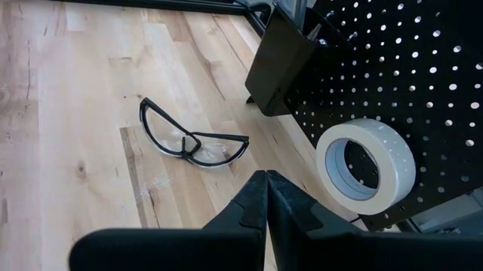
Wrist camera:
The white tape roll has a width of 4.4 inches.
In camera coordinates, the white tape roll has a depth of 11.4 inches.
